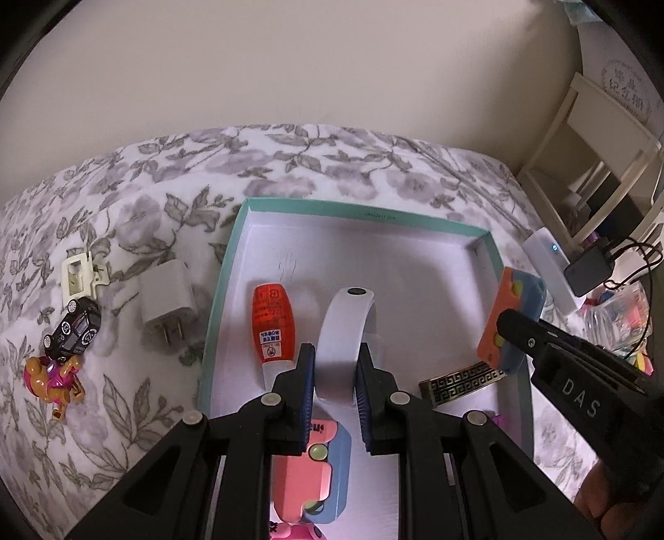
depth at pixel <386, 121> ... 33.3 centimetres
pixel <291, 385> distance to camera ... 8.6 centimetres
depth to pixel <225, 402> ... 14.5 centimetres
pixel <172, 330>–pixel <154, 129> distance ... 34.7 centimetres
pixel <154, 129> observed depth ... 27.9 centimetres
